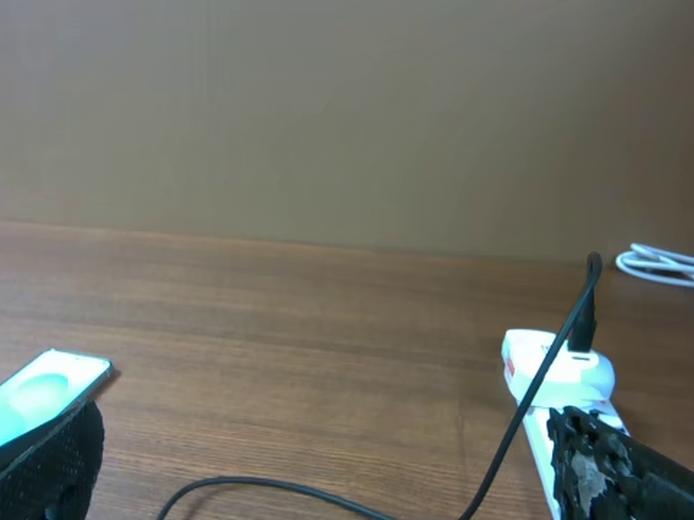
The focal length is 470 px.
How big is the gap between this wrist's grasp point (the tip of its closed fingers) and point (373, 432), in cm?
26.1

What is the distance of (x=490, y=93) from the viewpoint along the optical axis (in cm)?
54.5

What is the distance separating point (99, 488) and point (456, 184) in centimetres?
48.9

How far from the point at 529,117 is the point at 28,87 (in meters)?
0.627

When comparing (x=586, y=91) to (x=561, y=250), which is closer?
(x=586, y=91)

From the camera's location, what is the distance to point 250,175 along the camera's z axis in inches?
24.05

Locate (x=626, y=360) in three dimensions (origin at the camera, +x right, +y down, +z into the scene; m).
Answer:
(0.255, 0.092, 0.435)

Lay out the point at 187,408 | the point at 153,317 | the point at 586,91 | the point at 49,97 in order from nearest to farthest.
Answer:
the point at 187,408 → the point at 153,317 → the point at 586,91 → the point at 49,97

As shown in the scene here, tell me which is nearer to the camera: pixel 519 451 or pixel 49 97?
pixel 519 451

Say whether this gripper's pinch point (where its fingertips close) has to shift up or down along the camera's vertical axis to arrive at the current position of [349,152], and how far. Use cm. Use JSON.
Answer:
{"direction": "up", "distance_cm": 17.0}

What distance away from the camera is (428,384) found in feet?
1.280

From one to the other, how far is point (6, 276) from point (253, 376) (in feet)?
1.137

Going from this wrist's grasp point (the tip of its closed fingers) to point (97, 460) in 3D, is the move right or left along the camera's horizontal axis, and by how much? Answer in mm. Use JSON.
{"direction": "left", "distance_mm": 46}

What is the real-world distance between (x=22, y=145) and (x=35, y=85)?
0.285 feet

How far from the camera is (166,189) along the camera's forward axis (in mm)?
629

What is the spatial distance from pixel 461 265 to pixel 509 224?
83 mm

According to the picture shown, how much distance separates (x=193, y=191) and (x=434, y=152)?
0.321 metres

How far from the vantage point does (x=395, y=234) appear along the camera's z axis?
2.073ft

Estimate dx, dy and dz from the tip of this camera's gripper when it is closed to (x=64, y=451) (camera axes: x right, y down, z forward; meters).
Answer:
(-0.045, -0.001, -0.016)

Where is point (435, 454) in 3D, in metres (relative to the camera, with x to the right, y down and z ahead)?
(0.061, 0.134, 0.325)

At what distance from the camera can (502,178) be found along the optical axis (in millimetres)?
589

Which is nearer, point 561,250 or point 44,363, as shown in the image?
point 44,363

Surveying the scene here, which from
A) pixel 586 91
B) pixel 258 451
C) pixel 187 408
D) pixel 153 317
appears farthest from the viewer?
pixel 586 91

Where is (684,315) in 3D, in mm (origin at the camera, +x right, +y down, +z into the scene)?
(362, 60, 513)

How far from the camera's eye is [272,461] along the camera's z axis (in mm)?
311

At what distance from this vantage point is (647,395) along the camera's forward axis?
393 mm

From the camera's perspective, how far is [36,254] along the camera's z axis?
0.570 m
